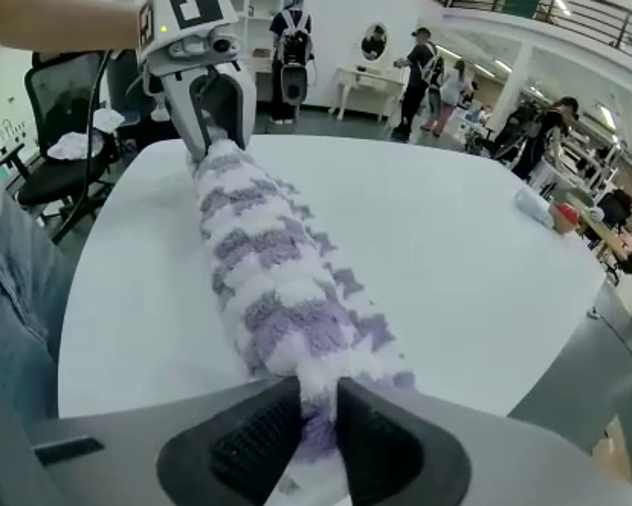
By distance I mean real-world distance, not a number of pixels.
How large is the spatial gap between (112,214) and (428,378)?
1.387ft

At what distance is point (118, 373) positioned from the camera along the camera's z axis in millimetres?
140

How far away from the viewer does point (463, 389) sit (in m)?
0.176

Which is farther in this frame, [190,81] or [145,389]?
[190,81]

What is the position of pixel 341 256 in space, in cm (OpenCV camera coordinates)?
(2.9, 0.3, 26.3)

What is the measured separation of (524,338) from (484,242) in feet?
0.603

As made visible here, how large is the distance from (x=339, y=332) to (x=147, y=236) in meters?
0.253

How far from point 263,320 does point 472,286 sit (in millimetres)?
283

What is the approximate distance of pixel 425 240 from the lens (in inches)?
12.47

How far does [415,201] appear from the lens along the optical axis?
1.289ft

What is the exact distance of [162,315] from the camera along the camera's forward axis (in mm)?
181

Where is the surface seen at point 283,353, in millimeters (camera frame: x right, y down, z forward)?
(-17, 50, 108)

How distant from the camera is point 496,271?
306 mm

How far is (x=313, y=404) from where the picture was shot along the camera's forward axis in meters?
0.100

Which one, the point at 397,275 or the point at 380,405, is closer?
the point at 380,405

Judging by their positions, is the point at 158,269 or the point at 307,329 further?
the point at 158,269

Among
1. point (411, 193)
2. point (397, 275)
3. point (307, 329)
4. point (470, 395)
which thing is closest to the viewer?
point (307, 329)

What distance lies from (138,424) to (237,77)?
0.303 meters

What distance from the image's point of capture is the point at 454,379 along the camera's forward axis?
7.14 inches

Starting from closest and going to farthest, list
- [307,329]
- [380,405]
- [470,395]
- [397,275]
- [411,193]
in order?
[380,405] < [307,329] < [470,395] < [397,275] < [411,193]

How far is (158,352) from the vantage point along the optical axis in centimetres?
15.9

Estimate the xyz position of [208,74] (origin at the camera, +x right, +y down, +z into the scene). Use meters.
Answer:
(-0.116, -0.194, 0.206)

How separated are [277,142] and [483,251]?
0.454 metres
